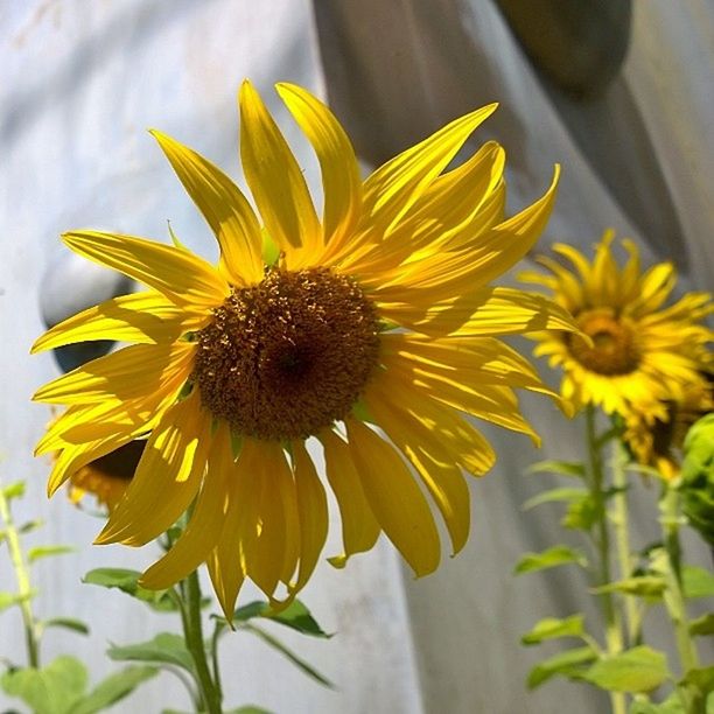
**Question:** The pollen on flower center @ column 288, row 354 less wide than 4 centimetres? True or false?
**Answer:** False

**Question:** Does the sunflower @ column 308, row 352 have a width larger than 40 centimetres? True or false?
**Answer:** False

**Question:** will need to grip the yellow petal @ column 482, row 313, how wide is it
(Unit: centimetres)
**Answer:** Around 1.7 centimetres across.

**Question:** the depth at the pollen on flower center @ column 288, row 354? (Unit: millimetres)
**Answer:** Estimated at 519 millimetres.

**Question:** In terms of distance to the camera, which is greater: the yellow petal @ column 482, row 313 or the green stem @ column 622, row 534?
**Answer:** The farther one is the green stem.

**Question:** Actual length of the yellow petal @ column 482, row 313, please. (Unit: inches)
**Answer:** Estimated 2.8 inches.

